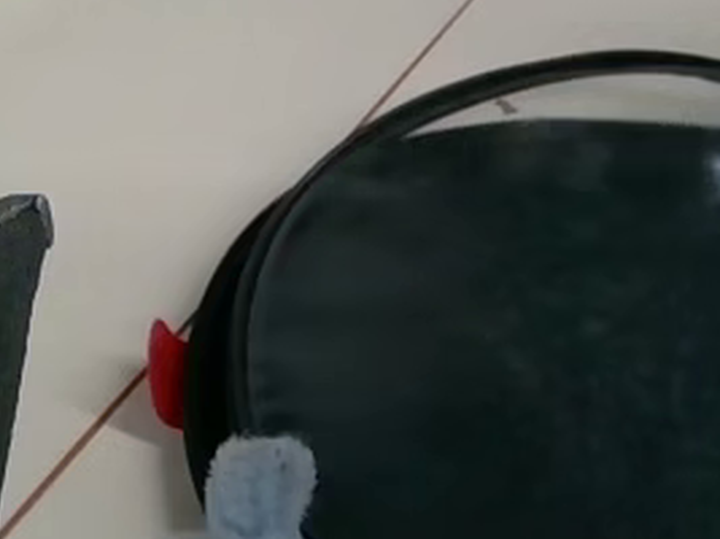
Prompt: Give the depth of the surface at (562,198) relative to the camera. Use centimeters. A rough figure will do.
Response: 29

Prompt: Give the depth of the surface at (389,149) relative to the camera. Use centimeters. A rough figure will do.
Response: 31

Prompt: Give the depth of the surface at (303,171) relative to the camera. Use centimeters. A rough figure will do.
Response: 32

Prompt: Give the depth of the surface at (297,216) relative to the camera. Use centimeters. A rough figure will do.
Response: 29

